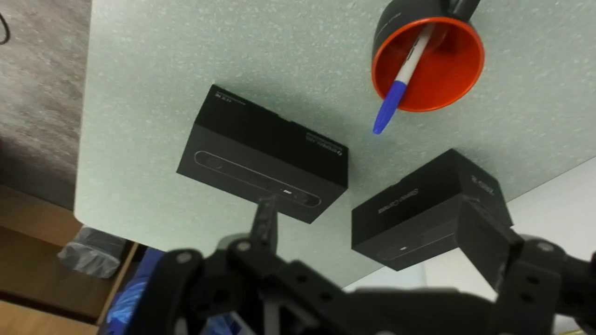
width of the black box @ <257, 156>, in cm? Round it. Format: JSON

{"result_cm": 12}

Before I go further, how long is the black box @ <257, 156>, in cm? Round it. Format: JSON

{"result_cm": 20}

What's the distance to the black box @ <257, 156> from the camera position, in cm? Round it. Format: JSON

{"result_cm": 41}

